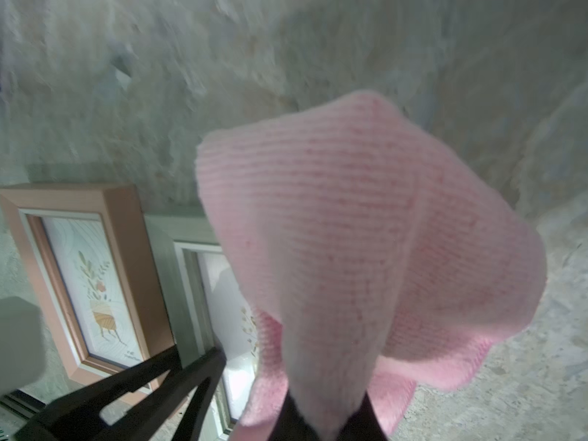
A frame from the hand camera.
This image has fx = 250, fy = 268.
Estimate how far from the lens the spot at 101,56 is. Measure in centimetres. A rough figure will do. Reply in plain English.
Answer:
16 cm from the camera.
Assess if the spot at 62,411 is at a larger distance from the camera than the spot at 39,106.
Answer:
no
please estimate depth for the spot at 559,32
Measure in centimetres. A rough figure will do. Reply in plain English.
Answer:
Close to 8 cm.
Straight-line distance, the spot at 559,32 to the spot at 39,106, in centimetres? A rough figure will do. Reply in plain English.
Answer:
Around 30 cm, point to point.
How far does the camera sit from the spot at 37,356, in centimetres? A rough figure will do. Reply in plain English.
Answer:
33 cm or so.
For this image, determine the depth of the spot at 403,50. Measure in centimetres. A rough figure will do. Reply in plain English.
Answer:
About 10 cm.
